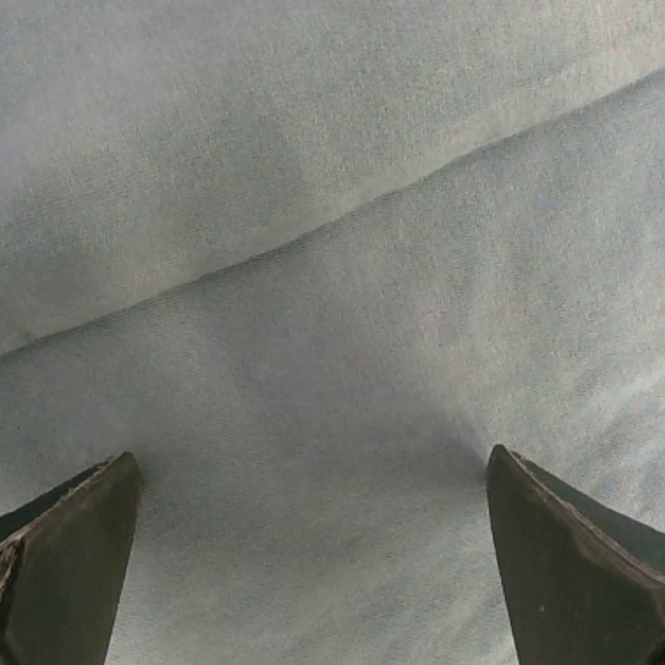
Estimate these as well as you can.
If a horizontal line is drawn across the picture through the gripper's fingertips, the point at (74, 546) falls below it.
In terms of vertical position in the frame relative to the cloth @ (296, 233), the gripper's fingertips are further down.
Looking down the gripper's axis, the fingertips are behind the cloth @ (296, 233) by 35 mm.
